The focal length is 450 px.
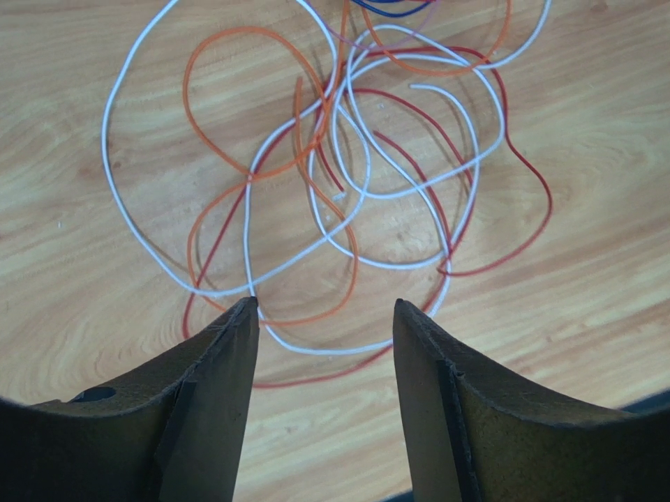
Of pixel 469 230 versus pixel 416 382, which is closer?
pixel 416 382

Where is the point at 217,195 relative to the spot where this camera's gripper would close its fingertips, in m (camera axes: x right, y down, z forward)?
(-0.061, -0.051, 0.099)

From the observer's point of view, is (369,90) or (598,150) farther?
(598,150)

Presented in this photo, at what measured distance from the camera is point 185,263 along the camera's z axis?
10.01 inches

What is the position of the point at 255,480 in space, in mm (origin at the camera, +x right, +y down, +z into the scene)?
(-53, 152, 296)

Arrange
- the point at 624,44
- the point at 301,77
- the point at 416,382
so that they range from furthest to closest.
the point at 624,44, the point at 301,77, the point at 416,382

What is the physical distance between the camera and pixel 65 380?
0.857 feet

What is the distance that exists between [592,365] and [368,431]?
161mm

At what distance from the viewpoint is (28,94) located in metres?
0.223

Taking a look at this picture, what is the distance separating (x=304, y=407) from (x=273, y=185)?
0.142 m

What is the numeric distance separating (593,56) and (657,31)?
0.130 feet

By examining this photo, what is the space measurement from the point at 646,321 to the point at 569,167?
0.414 ft

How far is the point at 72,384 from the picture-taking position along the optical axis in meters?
0.262

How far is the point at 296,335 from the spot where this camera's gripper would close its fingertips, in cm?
13.1

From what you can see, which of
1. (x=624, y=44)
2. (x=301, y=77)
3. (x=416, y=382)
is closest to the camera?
(x=416, y=382)

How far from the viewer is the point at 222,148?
0.242 metres

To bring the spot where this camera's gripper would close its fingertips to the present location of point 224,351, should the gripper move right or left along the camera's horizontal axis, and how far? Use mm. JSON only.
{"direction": "left", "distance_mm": 21}

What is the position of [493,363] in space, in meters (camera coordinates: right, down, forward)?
(0.033, 0.024, 0.095)

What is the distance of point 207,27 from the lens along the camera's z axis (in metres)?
0.227

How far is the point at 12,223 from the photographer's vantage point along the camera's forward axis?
0.774 ft

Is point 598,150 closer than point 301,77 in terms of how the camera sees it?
No

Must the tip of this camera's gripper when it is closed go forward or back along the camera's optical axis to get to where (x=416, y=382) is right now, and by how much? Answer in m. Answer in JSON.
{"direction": "back", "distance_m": 0.039}

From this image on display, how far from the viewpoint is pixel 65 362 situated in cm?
25.9

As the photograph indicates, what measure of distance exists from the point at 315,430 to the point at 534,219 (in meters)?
0.192

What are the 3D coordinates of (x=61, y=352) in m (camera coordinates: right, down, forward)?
(-0.159, 0.059, 0.257)

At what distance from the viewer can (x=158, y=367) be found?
0.089 metres

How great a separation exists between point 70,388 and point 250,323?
0.198 metres
